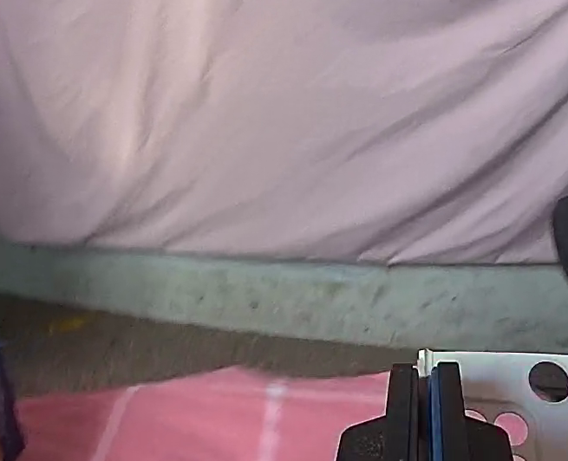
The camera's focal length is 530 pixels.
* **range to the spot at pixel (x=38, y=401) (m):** 0.36
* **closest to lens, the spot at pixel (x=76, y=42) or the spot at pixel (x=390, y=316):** spot at pixel (x=76, y=42)
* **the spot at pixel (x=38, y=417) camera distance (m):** 0.34
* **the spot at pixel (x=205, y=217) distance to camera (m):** 1.20
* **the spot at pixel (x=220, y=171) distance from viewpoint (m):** 1.16
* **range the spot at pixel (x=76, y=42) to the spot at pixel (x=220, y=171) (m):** 0.45
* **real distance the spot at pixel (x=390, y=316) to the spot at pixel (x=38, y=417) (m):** 1.06
